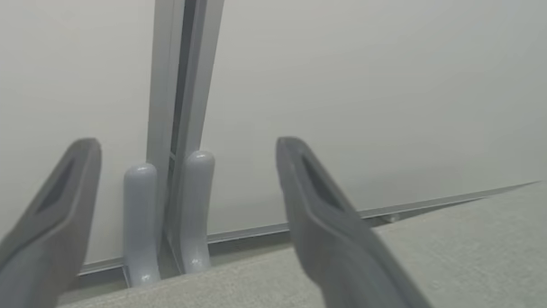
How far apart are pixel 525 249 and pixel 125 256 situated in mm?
437

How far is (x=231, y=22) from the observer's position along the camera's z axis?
462 mm

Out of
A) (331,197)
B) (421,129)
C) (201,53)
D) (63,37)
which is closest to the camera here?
(331,197)

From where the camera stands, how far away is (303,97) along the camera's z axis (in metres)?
0.570

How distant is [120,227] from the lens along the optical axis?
557 millimetres

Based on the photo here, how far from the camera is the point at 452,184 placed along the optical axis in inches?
32.91

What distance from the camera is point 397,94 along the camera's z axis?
636mm

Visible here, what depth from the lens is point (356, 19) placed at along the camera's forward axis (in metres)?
0.528

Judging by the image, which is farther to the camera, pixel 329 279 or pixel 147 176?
pixel 147 176

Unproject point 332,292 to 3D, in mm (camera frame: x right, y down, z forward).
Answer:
(10, 24, 81)

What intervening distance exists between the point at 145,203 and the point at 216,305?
0.993 ft

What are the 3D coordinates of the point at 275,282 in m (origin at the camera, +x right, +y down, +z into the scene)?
(0.001, 0.075, 0.269)

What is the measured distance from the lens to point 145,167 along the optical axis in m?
0.508

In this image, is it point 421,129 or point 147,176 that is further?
point 421,129

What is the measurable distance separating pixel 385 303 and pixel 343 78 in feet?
1.728

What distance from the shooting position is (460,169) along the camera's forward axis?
0.818m

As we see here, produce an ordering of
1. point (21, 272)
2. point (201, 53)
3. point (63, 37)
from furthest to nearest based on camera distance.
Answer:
point (201, 53) > point (63, 37) > point (21, 272)

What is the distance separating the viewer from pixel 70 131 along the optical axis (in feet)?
1.450

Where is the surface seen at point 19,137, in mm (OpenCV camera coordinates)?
(-258, -16, 419)

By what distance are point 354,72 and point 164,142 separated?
0.839 ft

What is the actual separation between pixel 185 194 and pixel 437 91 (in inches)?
15.18

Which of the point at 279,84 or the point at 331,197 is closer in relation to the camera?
the point at 331,197

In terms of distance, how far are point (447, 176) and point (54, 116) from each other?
25.54 inches
